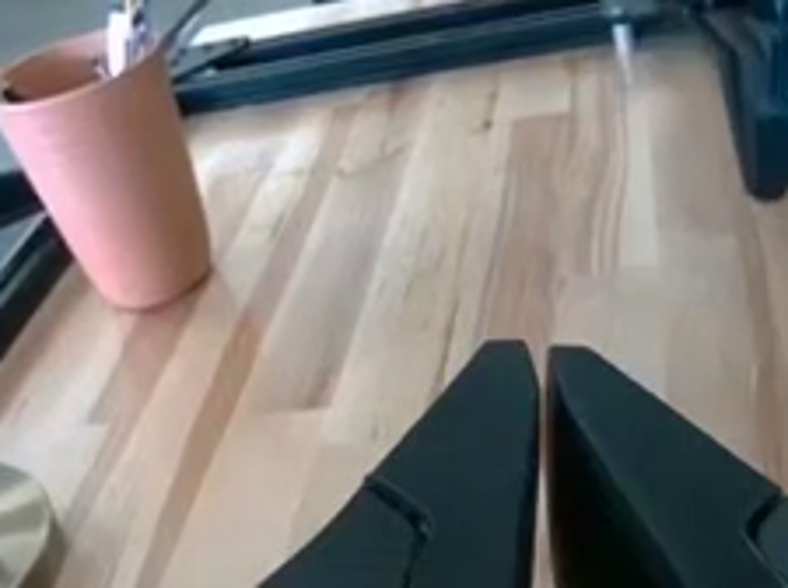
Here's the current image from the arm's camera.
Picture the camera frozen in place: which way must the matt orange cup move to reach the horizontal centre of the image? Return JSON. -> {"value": "right"}
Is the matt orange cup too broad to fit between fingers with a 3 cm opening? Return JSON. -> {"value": true}
